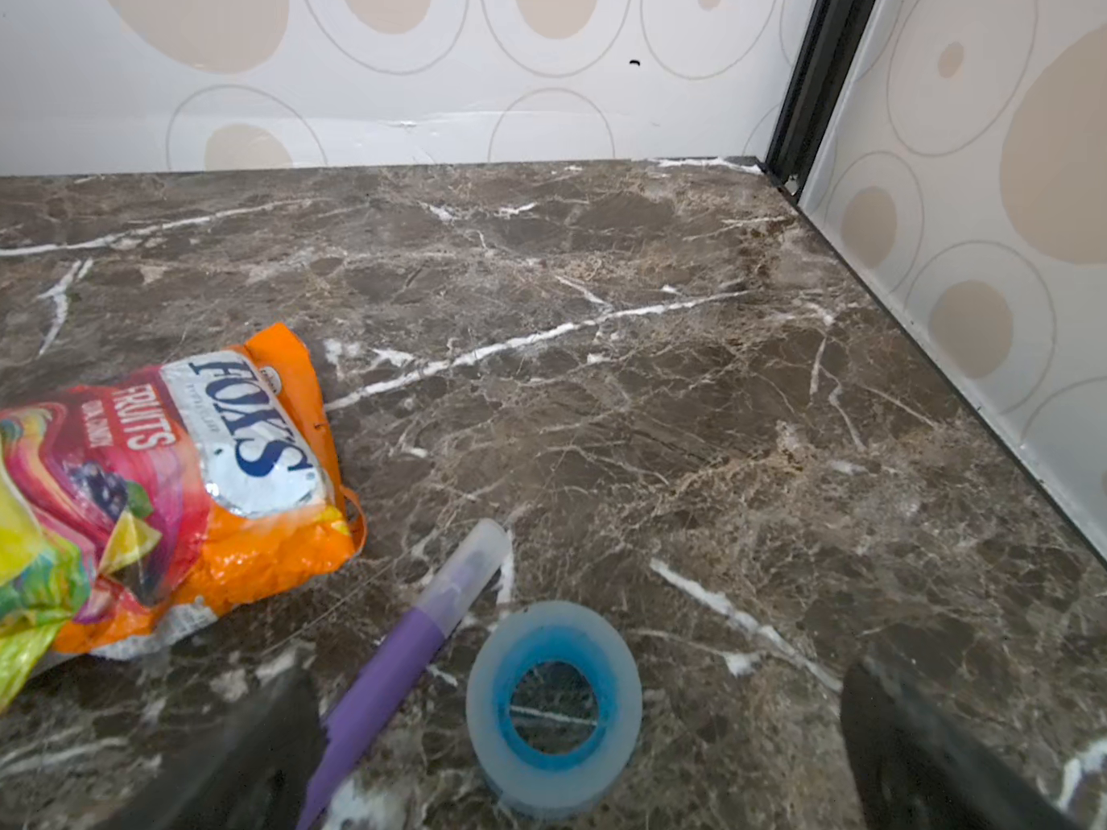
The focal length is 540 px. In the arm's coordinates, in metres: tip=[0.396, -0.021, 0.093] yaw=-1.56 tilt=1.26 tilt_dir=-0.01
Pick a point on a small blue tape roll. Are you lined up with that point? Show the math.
Small blue tape roll: pixel (555, 778)
Spot straight below the gripper: (566, 783)
Offset right in the image ≈ -0.003 m
Offset up in the image ≈ 0.001 m
Image right, in the arm's axes = (cos(yaw), sin(yaw)) = (cos(-1.56), sin(-1.56)) = (0.011, -1.000)
Image up, in the arm's axes = (-sin(yaw), cos(yaw)) = (1.000, 0.011)
Move = offset right × image right + offset up × image up = -0.003 × (0.011, -1.000) + 0.001 × (1.000, 0.011) = (0.001, 0.003) m
Goal = tip + move = (0.396, -0.021) + (0.001, 0.003) = (0.397, -0.018) m
Distance to move = √(0.001² + 0.003²) = 0.003 m
Lined up (within 0.02 m)? 0.003 < 0.02, so yes
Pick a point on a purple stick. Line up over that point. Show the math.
Purple stick: pixel (395, 657)
Spot straight below the gripper: (566, 783)
Offset right in the image ≈ -0.052 m
Offset up in the image ≈ 0.030 m
Image right, in the arm's axes = (cos(yaw), sin(yaw)) = (cos(-1.56), sin(-1.56)) = (0.011, -1.000)
Image up, in the arm's axes = (-sin(yaw), cos(yaw)) = (1.000, 0.011)
Move = offset right × image right + offset up × image up = -0.052 × (0.011, -1.000) + 0.030 × (1.000, 0.011) = (0.029, 0.052) m
Goal = tip + move = (0.396, -0.021) + (0.029, 0.052) = (0.425, 0.031) m
Distance to move = √(0.029² + 0.052²) = 0.060 m
Lined up already (within 0.02 m)? 0.060 ≥ 0.02, so no
